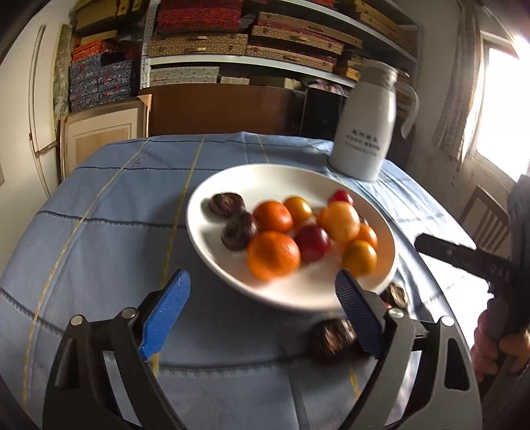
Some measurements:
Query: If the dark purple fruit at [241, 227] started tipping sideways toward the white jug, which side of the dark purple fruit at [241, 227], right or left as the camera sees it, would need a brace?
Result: right
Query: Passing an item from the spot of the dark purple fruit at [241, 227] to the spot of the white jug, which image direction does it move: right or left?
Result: right
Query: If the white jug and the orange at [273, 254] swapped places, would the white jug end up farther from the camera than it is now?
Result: no
